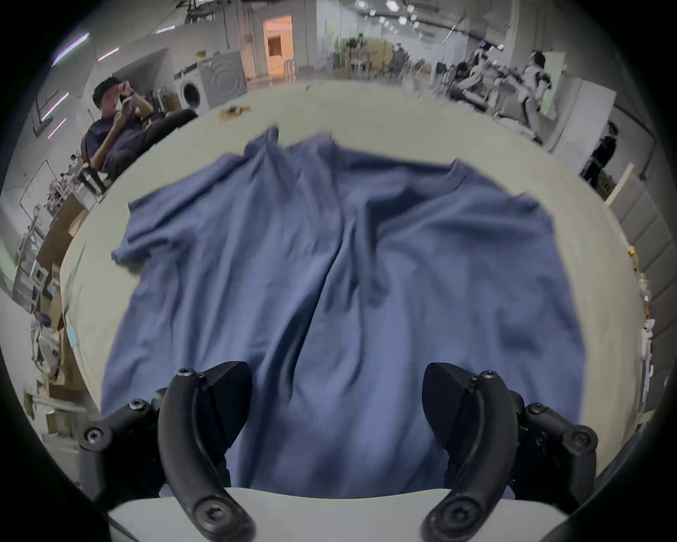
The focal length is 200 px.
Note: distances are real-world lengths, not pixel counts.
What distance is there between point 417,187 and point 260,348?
0.202 meters

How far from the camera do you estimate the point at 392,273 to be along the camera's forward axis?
0.144 meters

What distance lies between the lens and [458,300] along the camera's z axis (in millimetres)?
133

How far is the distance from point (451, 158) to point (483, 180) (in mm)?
63

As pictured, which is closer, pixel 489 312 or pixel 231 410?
pixel 231 410

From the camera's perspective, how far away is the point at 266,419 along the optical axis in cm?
9.2

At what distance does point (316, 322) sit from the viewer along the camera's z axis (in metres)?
0.125

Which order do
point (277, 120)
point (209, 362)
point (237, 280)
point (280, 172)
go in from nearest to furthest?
1. point (209, 362)
2. point (237, 280)
3. point (280, 172)
4. point (277, 120)

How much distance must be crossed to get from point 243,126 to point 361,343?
1.468ft

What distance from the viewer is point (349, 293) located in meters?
0.133

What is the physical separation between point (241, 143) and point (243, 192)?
170 millimetres

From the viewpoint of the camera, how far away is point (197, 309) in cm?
12.5

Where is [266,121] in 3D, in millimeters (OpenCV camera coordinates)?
(-146, -304, 315)

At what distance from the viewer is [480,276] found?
0.470ft

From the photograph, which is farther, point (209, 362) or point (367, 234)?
point (367, 234)

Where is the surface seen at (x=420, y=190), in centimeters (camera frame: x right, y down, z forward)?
(8.4, -8.4, 18.6)

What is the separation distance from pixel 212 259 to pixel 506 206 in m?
0.324

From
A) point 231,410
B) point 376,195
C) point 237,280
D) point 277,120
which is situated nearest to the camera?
point 231,410

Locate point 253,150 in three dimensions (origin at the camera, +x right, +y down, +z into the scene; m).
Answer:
(-0.111, -0.158, 0.216)

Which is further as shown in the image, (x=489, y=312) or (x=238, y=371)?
(x=489, y=312)

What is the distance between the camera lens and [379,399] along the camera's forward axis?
101 millimetres

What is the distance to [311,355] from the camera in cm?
11.6

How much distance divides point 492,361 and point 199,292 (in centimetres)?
22.6
